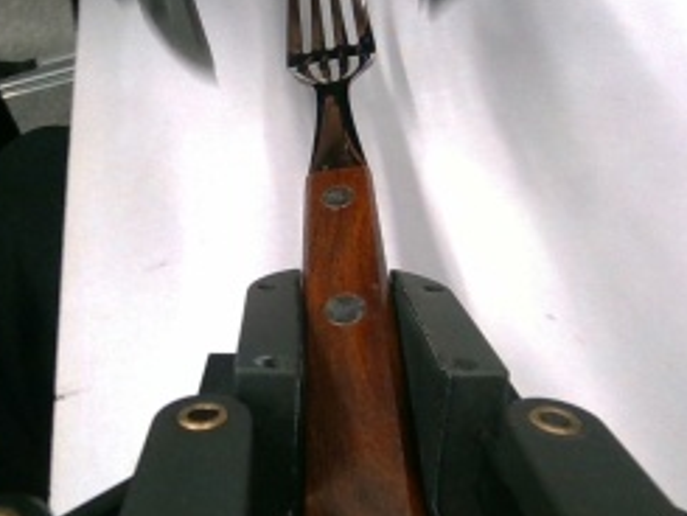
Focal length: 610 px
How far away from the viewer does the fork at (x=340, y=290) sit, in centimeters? It's 9.8 cm away.
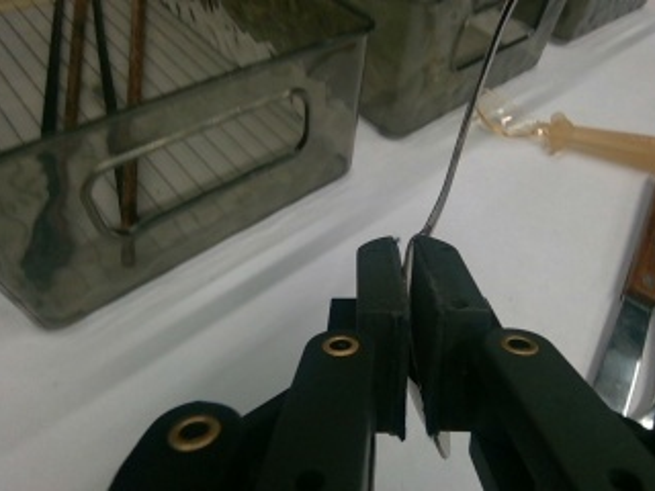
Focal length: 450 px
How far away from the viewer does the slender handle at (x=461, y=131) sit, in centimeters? It's 24.4 cm away.
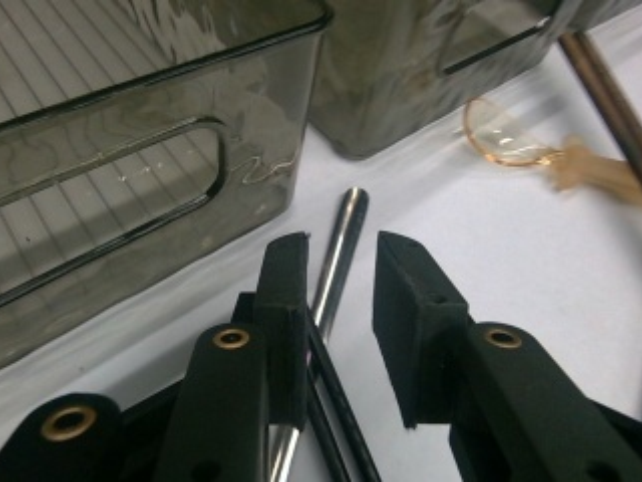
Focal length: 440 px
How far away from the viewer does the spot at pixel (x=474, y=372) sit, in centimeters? It's 6.5 cm away.
